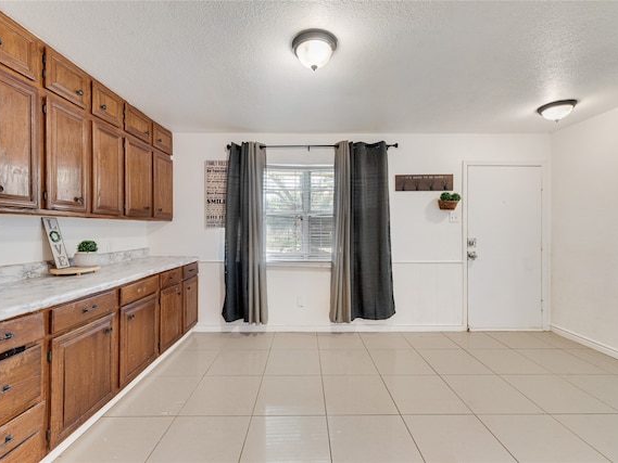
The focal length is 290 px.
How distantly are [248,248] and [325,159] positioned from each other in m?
1.39

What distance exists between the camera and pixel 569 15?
159 cm

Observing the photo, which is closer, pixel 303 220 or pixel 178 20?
pixel 178 20

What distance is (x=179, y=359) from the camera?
8.94 feet

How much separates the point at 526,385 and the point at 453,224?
5.80 ft

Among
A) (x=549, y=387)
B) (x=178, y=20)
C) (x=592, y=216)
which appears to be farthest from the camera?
(x=592, y=216)

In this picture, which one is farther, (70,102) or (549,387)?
(549,387)

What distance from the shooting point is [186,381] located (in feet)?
7.70

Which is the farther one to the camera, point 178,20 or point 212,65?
point 212,65

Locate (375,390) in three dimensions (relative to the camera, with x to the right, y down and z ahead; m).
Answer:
(0.51, 1.24, 2.25)

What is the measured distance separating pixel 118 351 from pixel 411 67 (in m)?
2.91

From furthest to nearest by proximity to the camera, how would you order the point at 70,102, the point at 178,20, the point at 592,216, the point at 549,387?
1. the point at 592,216
2. the point at 549,387
3. the point at 70,102
4. the point at 178,20

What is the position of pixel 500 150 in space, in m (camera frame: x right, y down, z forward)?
(2.32, -0.99, 3.56)

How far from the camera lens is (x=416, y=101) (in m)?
2.65

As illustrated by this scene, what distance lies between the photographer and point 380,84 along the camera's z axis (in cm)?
231

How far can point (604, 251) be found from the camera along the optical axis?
2.95 metres

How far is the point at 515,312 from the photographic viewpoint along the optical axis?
3570 mm

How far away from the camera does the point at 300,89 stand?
7.77ft

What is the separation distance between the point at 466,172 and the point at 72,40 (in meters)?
3.84

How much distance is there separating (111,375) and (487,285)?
3.89 meters

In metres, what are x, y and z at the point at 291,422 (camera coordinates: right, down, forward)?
(-0.12, 1.25, 1.88)

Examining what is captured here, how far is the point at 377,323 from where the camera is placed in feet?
11.5

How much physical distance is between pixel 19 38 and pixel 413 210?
3595mm
